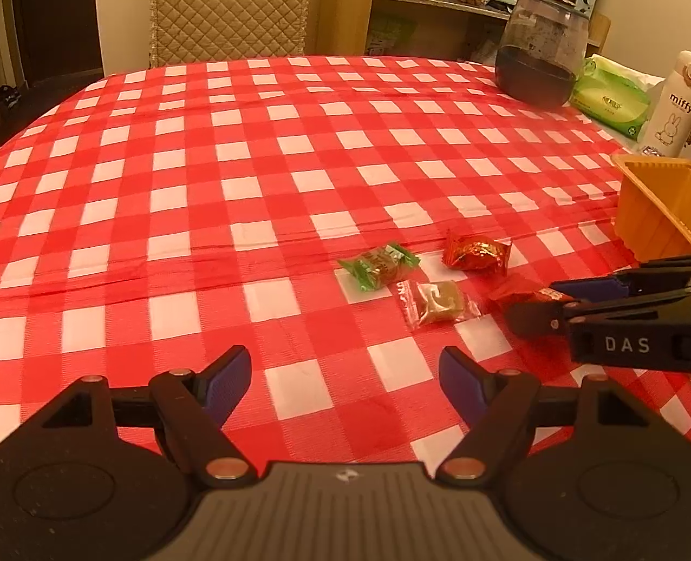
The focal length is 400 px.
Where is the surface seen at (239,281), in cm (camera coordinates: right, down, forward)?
(-6.1, 0.1, 22.7)

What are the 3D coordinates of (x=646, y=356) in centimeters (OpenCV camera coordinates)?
(11.1, 3.0, 11.8)

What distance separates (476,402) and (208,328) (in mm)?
147

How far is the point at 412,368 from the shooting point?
0.20 m

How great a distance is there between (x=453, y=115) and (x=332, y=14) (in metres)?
0.83

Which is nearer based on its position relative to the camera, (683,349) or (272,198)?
(683,349)

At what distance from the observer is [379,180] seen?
31.2 cm

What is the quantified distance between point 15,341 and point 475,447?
0.24 metres

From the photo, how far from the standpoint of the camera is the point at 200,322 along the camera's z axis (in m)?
0.20

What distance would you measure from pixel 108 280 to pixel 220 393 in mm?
150

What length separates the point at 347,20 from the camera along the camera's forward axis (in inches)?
35.98

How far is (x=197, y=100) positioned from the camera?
37.7 centimetres

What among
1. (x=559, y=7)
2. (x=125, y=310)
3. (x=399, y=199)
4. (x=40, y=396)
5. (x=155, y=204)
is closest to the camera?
(x=40, y=396)

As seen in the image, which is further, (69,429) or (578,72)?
(578,72)

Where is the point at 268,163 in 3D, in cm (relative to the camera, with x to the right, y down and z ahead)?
(-6.1, -9.3, 30.9)

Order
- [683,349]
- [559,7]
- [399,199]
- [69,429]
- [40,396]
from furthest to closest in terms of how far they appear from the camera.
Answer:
[559,7], [399,199], [40,396], [683,349], [69,429]

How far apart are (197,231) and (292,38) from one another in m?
0.94

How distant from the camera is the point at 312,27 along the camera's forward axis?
3.607 feet

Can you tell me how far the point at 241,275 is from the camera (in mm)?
230

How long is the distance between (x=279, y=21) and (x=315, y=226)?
3.029 ft

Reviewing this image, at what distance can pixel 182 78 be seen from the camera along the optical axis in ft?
1.37

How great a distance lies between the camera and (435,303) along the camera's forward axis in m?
0.23

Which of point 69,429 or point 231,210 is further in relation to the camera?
point 231,210
